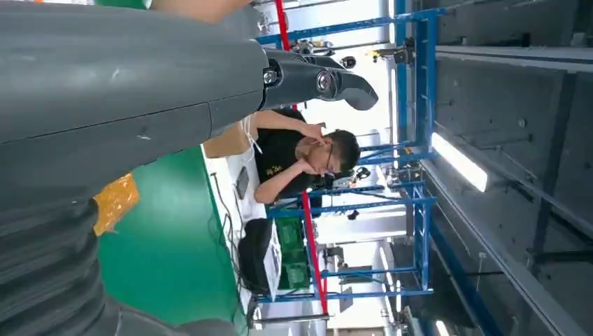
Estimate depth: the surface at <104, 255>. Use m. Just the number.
0.46

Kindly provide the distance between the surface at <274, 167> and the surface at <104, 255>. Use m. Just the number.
0.94

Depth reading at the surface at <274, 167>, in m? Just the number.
1.37

